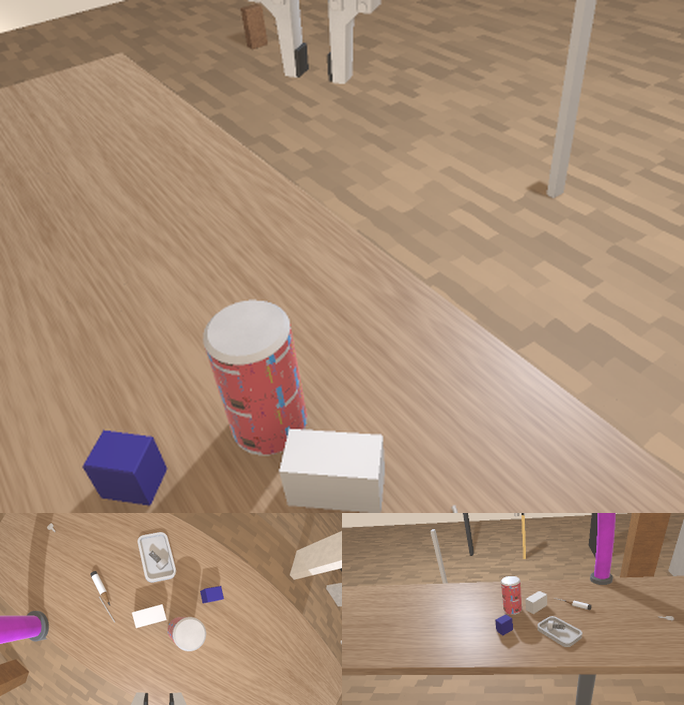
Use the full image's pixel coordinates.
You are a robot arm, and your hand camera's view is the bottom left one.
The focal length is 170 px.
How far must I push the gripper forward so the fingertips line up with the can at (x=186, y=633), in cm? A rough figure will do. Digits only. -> 19
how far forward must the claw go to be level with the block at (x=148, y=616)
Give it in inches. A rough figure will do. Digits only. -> 10
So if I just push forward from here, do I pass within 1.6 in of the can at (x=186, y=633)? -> no
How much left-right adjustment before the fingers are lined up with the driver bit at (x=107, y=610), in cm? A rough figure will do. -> left by 13
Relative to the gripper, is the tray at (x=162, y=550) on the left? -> no
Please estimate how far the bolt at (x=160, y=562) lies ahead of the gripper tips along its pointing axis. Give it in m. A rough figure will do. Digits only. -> 0.28
